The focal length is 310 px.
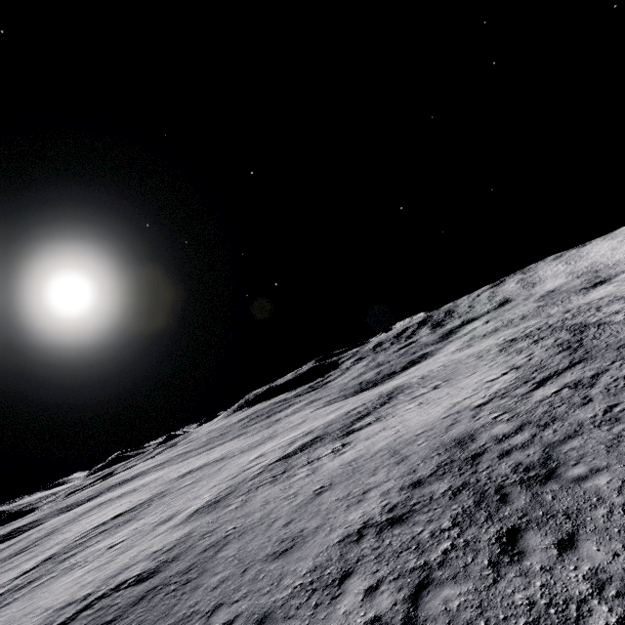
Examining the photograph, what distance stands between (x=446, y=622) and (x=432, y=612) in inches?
13.9

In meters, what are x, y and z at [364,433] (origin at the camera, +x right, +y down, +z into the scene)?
(3.37, 7.79, 20.17)

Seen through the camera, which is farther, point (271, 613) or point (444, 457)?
point (444, 457)

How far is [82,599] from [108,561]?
14.3ft

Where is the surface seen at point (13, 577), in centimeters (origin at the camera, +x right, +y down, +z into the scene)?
(-2432, 2154, 2539)

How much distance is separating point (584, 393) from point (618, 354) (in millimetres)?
4456

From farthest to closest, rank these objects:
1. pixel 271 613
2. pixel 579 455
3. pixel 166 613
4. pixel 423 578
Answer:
pixel 166 613 > pixel 579 455 > pixel 271 613 > pixel 423 578

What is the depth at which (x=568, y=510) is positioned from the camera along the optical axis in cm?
675

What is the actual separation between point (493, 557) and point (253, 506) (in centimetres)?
1244

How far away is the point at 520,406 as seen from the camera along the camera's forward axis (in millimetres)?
13125

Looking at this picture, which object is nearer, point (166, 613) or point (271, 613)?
point (271, 613)

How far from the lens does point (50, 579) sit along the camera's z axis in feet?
64.6

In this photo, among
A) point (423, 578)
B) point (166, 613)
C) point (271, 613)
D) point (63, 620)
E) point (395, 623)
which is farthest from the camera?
point (63, 620)

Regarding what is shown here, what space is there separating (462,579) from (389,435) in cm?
1121

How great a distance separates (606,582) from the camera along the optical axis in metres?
5.05

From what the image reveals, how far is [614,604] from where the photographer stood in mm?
4703

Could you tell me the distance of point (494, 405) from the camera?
47.8 ft

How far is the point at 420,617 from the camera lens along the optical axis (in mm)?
5922

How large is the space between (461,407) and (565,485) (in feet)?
30.2

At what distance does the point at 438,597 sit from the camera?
6.16m

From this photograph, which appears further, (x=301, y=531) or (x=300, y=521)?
(x=300, y=521)

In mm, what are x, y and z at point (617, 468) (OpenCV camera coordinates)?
(7084, 3616, 7254)

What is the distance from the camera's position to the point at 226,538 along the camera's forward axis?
525 inches
